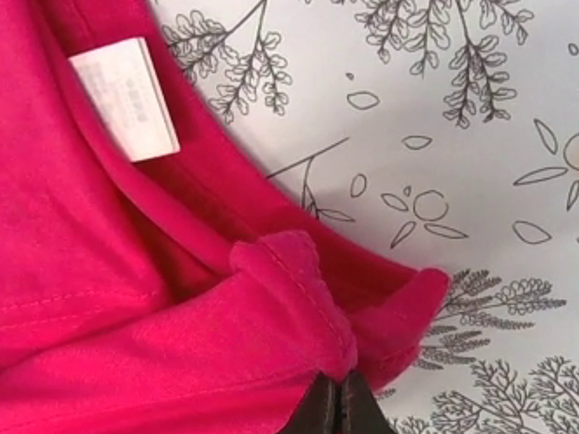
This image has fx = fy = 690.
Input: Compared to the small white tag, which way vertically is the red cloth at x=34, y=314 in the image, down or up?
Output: down
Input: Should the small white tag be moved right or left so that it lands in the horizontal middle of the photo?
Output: right
